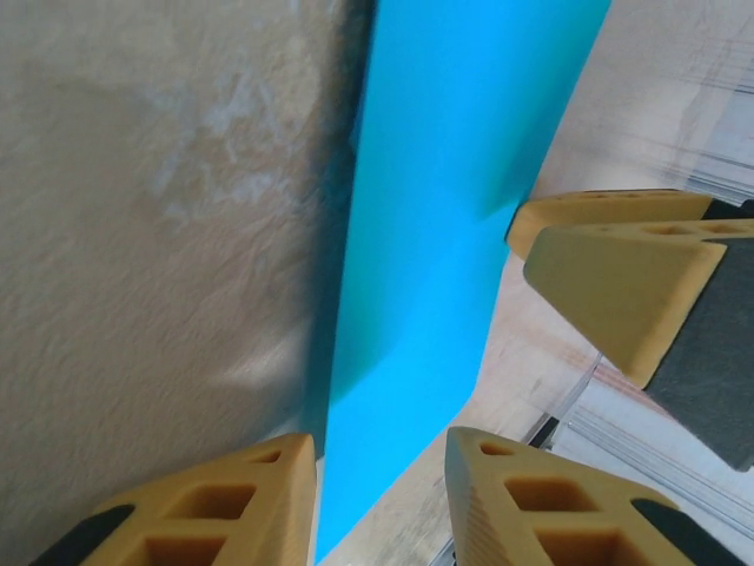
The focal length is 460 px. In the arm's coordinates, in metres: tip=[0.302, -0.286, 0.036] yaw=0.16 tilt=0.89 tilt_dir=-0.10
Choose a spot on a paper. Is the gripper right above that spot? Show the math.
Paper: pixel (448, 177)
Spot straight below the gripper: (310, 398)
Error right in the image ≈ 0.045 m
Error up in the image ≈ 0.038 m
Image right, in the arm's axes = (cos(yaw), sin(yaw)) = (cos(0.16), sin(0.16)) = (0.987, 0.159)
Image up, in the arm's axes = (-sin(yaw), cos(yaw)) = (-0.159, 0.987)
Move = error right × image right + error up × image up = 0.045 × (0.987, 0.159) + 0.038 × (-0.159, 0.987) = (0.038, 0.045) m
New position = tip + move = (0.302, -0.286) + (0.038, 0.045) = (0.340, -0.241) m
Distance to move = √(0.038² + 0.045²) = 0.059 m
Lined up (within 0.02 m)? 0.059 ≥ 0.02, so no
